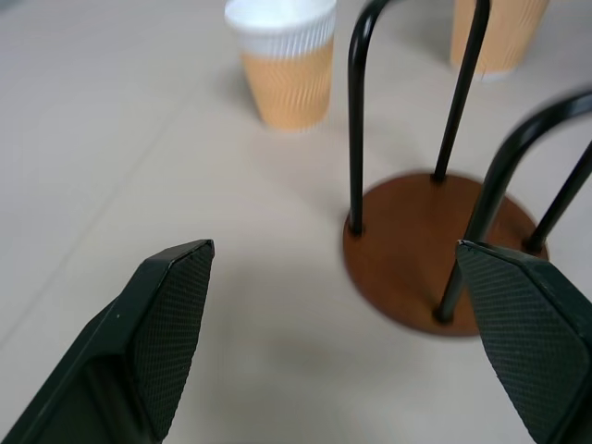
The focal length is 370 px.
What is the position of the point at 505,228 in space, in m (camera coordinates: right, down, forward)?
(0.116, 0.002, 0.200)

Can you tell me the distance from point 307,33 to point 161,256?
0.190 m

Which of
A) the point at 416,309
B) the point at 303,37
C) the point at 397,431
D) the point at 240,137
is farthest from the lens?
the point at 240,137

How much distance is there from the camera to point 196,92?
33.3 cm

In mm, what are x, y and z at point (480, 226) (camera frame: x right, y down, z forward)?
(59, 1, 115)

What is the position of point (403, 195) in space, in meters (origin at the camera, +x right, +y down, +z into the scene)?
(0.066, -0.017, 0.224)

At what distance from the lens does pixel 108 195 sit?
268 mm

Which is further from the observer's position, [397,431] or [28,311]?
[28,311]

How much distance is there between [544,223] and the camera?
183 mm

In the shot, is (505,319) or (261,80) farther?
(261,80)

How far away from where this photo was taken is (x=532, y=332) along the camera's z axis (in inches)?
2.78

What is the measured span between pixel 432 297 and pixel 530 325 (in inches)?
4.56

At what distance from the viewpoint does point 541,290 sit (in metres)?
0.069

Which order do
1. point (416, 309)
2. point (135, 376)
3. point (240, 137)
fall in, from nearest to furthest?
point (135, 376) → point (416, 309) → point (240, 137)

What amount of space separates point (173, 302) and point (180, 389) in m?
0.020

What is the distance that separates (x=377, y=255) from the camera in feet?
0.662

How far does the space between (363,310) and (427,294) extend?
0.034 meters

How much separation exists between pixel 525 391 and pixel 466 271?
0.034 meters

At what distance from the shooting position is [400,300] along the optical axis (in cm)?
18.5

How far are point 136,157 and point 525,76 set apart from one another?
320 millimetres

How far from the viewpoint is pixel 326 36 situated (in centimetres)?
23.3

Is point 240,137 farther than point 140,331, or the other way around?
point 240,137

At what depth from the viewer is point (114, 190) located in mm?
271
